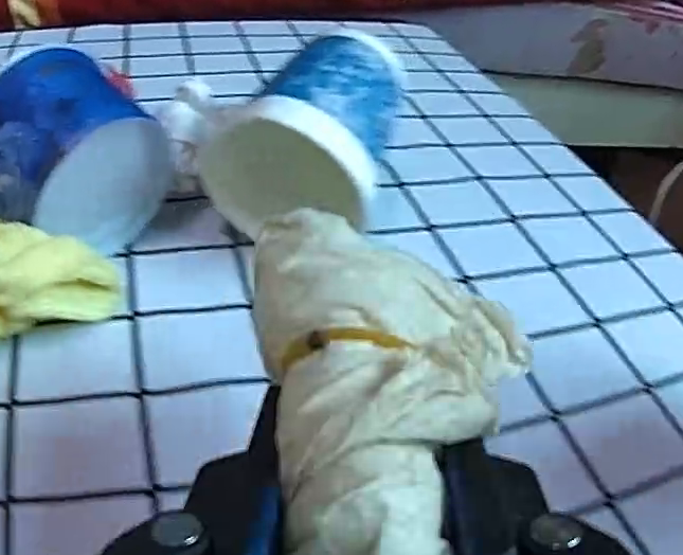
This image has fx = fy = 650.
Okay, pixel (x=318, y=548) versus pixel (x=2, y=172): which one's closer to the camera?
pixel (x=318, y=548)

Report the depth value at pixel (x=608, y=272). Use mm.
290

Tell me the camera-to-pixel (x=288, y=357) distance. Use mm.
111

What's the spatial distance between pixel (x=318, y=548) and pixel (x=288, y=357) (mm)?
37

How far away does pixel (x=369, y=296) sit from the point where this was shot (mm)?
115

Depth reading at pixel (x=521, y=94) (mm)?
741

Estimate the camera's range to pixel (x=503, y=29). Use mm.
662

